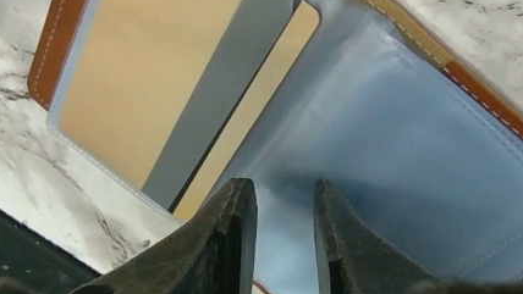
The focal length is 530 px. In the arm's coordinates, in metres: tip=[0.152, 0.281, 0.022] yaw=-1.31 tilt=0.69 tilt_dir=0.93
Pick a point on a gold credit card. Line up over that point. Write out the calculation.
Gold credit card: pixel (148, 72)
Spot straight below the gripper: (287, 187)
Error right in the image ~ -0.043 m
Error up in the image ~ 0.030 m
Image right, in the arm's axes = (cos(yaw), sin(yaw)) = (cos(-1.31), sin(-1.31)) = (0.258, -0.966)
Image up, in the arm's axes = (-sin(yaw), cos(yaw)) = (0.966, 0.258)
Move = error right * image right + error up * image up = -0.043 * (0.258, -0.966) + 0.030 * (0.966, 0.258) = (0.018, 0.049) m
New position = tip + move = (0.152, 0.281) + (0.018, 0.049) = (0.170, 0.330) m
Distance to move = sqrt(0.018**2 + 0.049**2) = 0.052 m
Lined up before moving (within 0.02 m)? 0.052 >= 0.02, so no
